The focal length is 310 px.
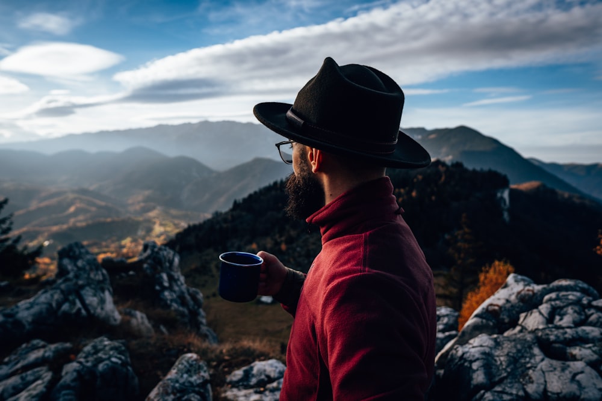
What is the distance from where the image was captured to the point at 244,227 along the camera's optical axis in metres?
62.9

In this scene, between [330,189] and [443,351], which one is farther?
[443,351]

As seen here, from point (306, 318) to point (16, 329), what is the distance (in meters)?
11.9

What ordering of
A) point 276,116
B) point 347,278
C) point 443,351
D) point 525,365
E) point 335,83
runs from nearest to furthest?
point 347,278
point 335,83
point 276,116
point 525,365
point 443,351

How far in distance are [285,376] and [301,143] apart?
1.78 m

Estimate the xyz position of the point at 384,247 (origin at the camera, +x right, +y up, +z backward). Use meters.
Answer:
(0.48, -0.27, -1.79)

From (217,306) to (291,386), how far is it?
3206cm

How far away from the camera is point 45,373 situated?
724cm

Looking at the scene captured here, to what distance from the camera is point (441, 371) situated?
6074 mm

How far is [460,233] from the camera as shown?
96.5 feet

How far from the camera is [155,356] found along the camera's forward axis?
356 inches

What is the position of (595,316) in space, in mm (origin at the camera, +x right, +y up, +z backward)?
(5767, -2279, -6102)

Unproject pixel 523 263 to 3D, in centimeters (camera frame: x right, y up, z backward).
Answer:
(3456, -973, -4834)

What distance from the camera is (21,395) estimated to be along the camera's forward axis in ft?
21.6

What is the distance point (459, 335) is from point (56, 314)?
1244 cm

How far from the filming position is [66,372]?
278 inches

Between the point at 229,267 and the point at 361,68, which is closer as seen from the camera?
the point at 361,68

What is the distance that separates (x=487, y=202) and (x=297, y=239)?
38.2 meters

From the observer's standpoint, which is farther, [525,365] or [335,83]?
[525,365]

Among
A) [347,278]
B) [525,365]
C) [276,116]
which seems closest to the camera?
[347,278]

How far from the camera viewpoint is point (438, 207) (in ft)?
179

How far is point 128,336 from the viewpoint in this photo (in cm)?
1117

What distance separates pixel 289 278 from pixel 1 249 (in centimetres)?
4146
